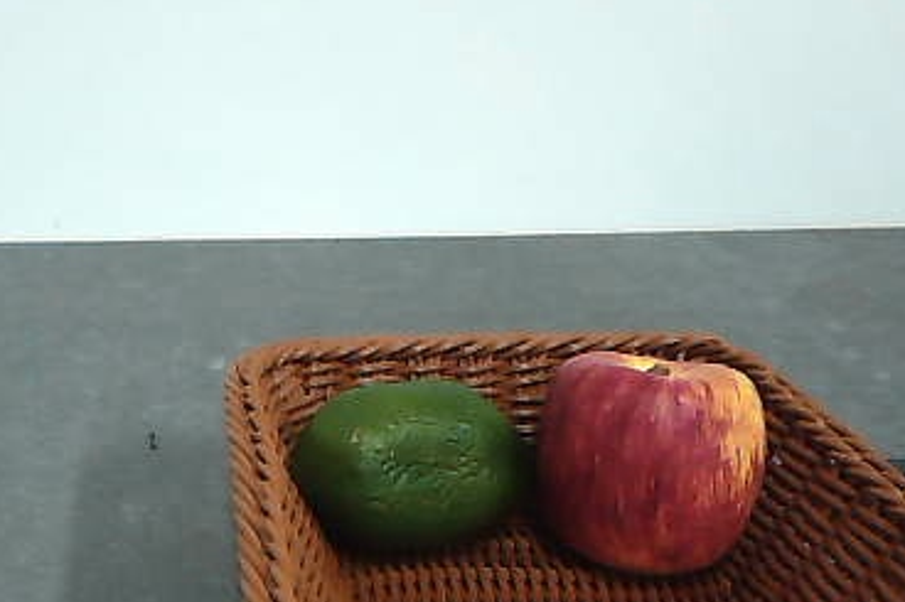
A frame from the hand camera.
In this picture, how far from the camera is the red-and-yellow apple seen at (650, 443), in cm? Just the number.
34.0
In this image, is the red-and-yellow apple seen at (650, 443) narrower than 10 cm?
Yes
